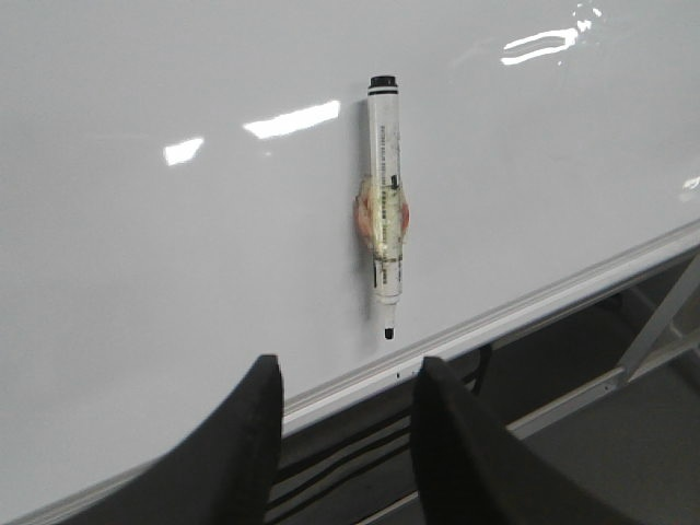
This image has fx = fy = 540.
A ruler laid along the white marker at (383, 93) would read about 5.5 inches.
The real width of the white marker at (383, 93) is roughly 0.6 inches.
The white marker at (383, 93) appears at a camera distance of 10.6 inches.
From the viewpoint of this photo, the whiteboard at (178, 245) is 10.5 inches away.
